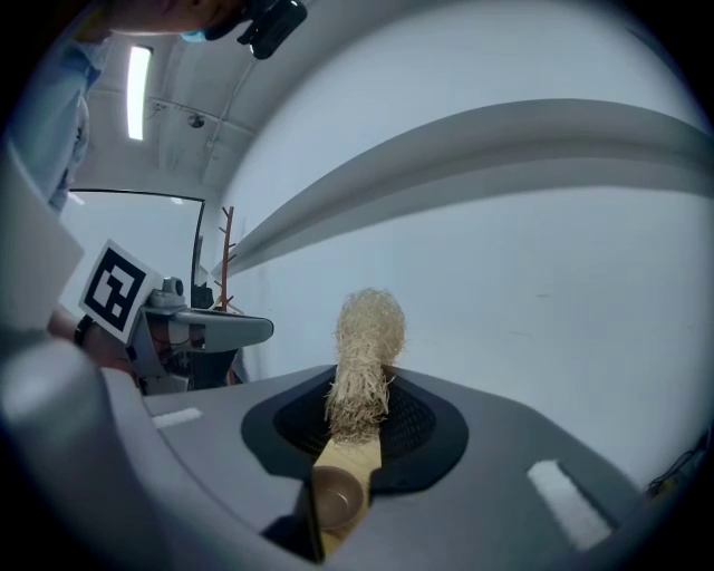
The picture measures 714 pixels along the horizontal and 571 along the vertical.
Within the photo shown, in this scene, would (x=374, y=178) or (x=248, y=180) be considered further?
(x=248, y=180)

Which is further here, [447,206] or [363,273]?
[363,273]

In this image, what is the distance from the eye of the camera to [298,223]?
33.99 inches

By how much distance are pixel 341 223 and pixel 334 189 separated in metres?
0.14

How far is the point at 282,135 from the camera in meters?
0.82

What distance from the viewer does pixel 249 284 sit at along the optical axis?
51.89 inches

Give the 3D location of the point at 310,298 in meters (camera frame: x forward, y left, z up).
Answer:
(0.753, 0.214, -0.075)

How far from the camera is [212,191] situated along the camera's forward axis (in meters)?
2.15

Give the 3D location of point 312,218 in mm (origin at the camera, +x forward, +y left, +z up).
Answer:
(783, 219, 315)

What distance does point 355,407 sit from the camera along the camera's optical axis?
79 millimetres

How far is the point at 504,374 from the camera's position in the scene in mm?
281

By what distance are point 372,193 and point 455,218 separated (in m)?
0.32

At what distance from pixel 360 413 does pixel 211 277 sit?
3315mm

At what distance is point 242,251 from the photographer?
1341 millimetres

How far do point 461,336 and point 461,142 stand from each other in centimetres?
50.1

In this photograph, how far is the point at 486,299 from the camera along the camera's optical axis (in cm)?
33.3

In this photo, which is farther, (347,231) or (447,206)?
(347,231)
